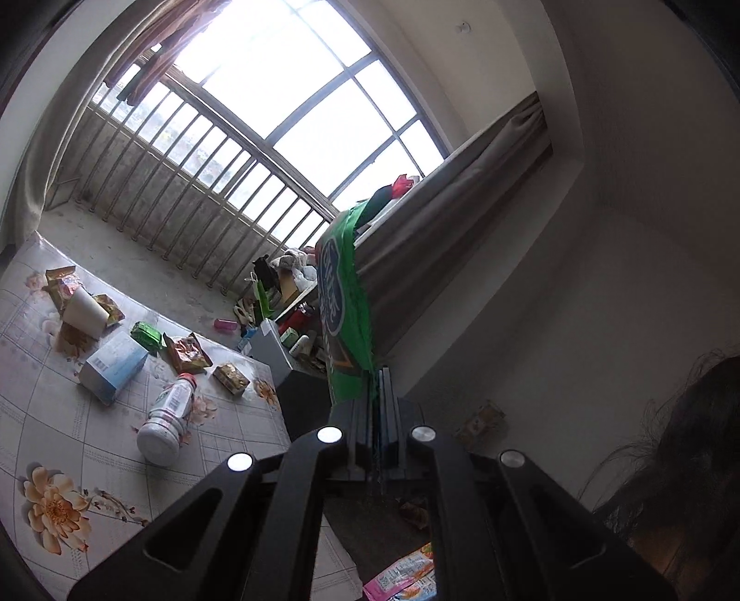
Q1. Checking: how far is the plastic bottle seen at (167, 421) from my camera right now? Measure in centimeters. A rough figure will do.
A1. 29

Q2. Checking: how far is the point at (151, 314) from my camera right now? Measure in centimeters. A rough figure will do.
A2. 50

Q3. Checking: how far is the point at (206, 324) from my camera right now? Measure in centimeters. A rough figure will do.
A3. 154

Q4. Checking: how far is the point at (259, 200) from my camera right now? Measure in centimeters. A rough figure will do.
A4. 188

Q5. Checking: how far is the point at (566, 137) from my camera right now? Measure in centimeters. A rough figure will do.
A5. 125

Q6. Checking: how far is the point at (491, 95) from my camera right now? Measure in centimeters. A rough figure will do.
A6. 165

